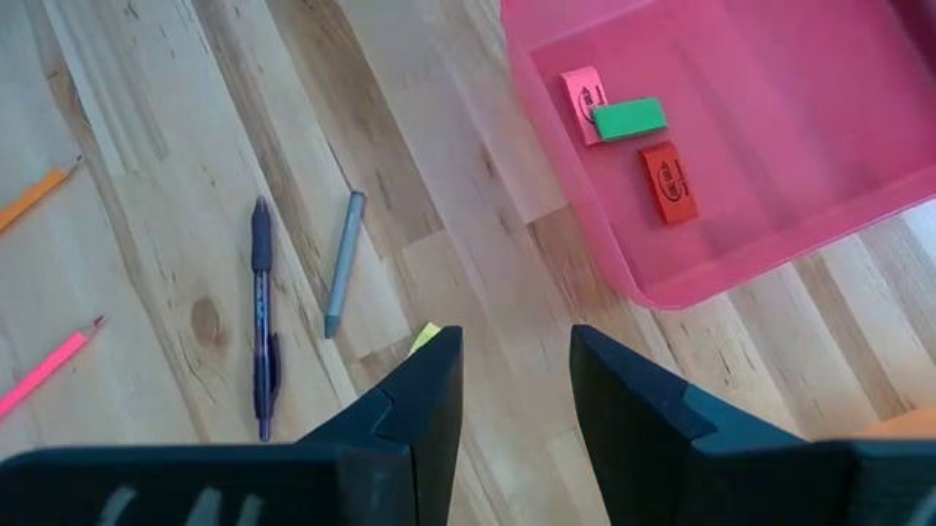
The side offset from the fingertips to the grey stick works out to 0.09m left.
The left/right gap between the gripper fingers and the purple pen measures 0.14m left.
